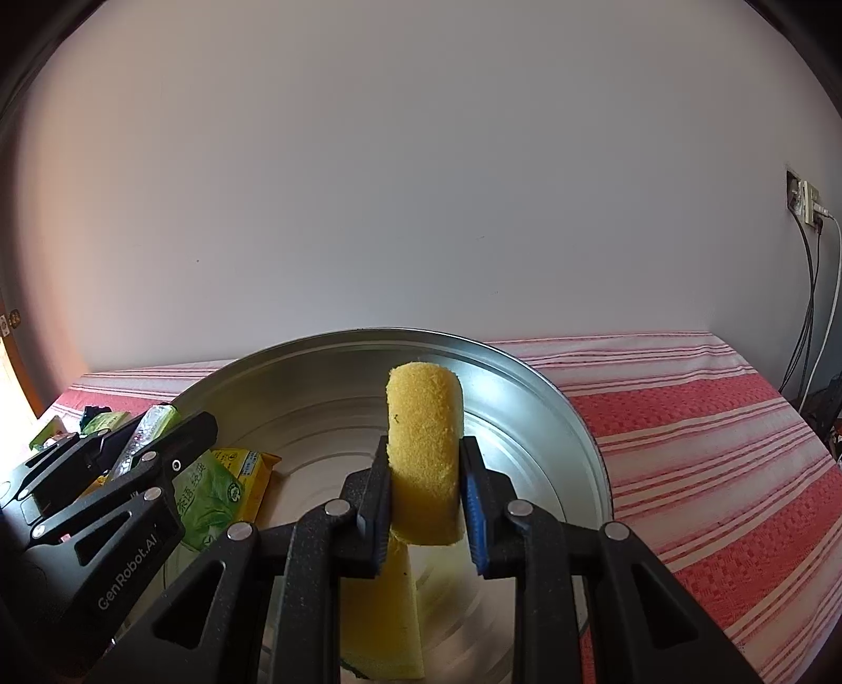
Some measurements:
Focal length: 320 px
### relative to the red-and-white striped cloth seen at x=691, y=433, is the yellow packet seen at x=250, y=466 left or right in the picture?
left

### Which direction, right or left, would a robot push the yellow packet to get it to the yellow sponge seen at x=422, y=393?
right

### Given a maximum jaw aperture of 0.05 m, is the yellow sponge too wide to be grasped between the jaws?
no

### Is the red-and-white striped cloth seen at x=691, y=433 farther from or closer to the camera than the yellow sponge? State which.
farther

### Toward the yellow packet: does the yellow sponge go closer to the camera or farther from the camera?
farther

